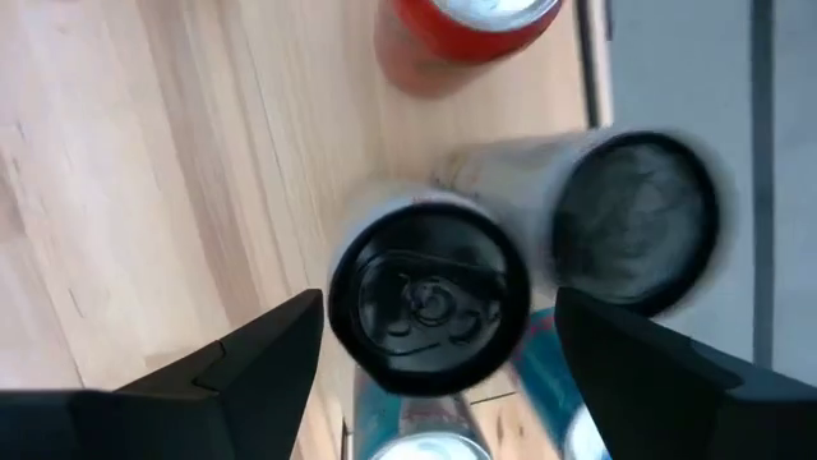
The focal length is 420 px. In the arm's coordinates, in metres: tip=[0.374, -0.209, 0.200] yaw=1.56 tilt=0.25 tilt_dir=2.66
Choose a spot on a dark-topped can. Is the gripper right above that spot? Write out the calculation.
Dark-topped can: pixel (429, 295)
Where the gripper would land: (441, 297)
Error right in the picture ≈ -0.004 m
Error up in the picture ≈ 0.000 m
Picture right, in the arm's axes = (cos(yaw), sin(yaw)) = (cos(1.56), sin(1.56)) = (0.011, 1.000)
Picture up, in the arm's axes = (-sin(yaw), cos(yaw)) = (-1.000, 0.011)
Move = error right × picture right + error up × picture up = -0.004 × (0.011, 1.000) + 0.000 × (-1.000, 0.011) = (0.000, -0.004) m
Target = tip + move = (0.374, -0.209) + (0.000, -0.004) = (0.374, -0.213) m
Length of the move = √(0.000² + (-0.004)²) = 0.004 m
Lined up (within 0.02 m)? 0.004 < 0.02, so yes
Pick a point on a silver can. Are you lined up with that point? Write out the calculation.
Silver can: pixel (589, 193)
Where the gripper would land: (441, 297)
Error right in the picture ≈ 0.041 m
Error up in the picture ≈ 0.028 m
Picture right, in the arm's axes = (cos(yaw), sin(yaw)) = (cos(1.56), sin(1.56)) = (0.011, 1.000)
Picture up, in the arm's axes = (-sin(yaw), cos(yaw)) = (-1.000, 0.011)
Move = error right × picture right + error up × picture up = 0.041 × (0.011, 1.000) + 0.028 × (-1.000, 0.011) = (-0.028, 0.041) m
Target = tip + move = (0.374, -0.209) + (-0.028, 0.041) = (0.346, -0.168) m
Length of the move = √((-0.028)² + 0.041²) = 0.050 m
Lined up (within 0.02 m)? 0.050 ≥ 0.02, so no
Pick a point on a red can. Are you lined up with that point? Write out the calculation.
Red can: pixel (441, 37)
Where the gripper would land: (441, 297)
Error right in the picture ≈ 0.007 m
Error up in the picture ≈ 0.081 m
Picture right, in the arm's axes = (cos(yaw), sin(yaw)) = (cos(1.56), sin(1.56)) = (0.011, 1.000)
Picture up, in the arm's axes = (-sin(yaw), cos(yaw)) = (-1.000, 0.011)
Move = error right × picture right + error up × picture up = 0.007 × (0.011, 1.000) + 0.081 × (-1.000, 0.011) = (-0.081, 0.008) m
Target = tip + move = (0.374, -0.209) + (-0.081, 0.008) = (0.293, -0.201) m
Length of the move = √((-0.081)² + 0.008²) = 0.081 m
Lined up (within 0.02 m)? 0.081 ≥ 0.02, so no
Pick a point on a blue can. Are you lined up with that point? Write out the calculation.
Blue can: pixel (540, 364)
Where the gripper would land: (441, 297)
Error right in the picture ≈ 0.057 m
Error up in the picture ≈ -0.049 m
Picture right, in the arm's axes = (cos(yaw), sin(yaw)) = (cos(1.56), sin(1.56)) = (0.011, 1.000)
Picture up, in the arm's axes = (-sin(yaw), cos(yaw)) = (-1.000, 0.011)
Move = error right × picture right + error up × picture up = 0.057 × (0.011, 1.000) + (-0.049) × (-1.000, 0.011) = (0.050, 0.056) m
Target = tip + move = (0.374, -0.209) + (0.050, 0.056) = (0.424, -0.153) m
Length of the move = √(0.050² + 0.056²) = 0.075 m
Lined up (within 0.02 m)? 0.075 ≥ 0.02, so no
